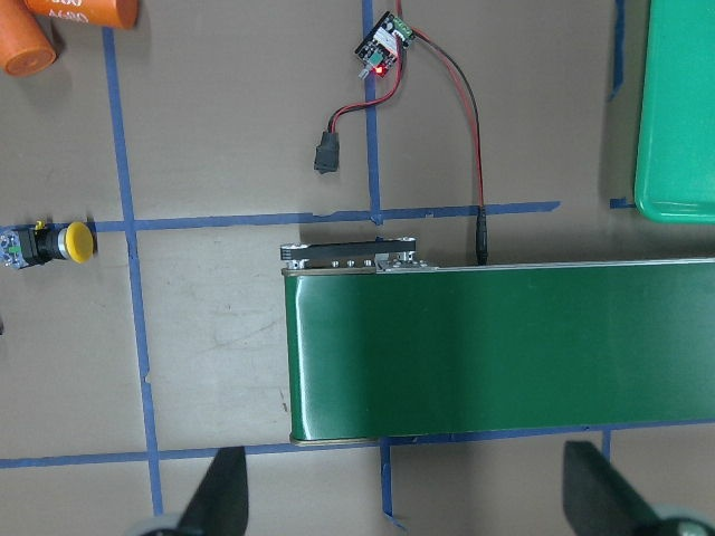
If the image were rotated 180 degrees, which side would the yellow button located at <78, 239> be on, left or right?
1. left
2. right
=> 2.
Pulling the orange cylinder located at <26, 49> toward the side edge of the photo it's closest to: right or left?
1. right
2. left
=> 2.
